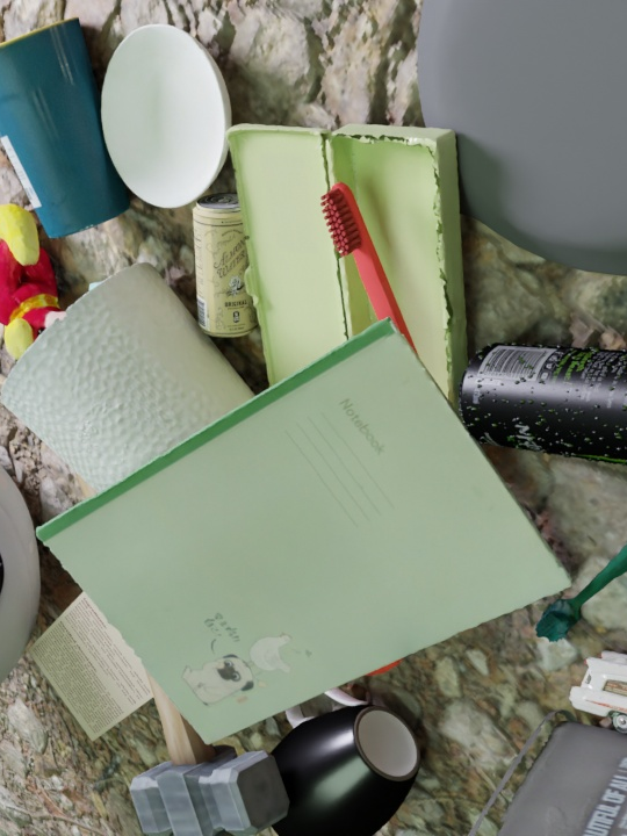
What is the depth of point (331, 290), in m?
0.57
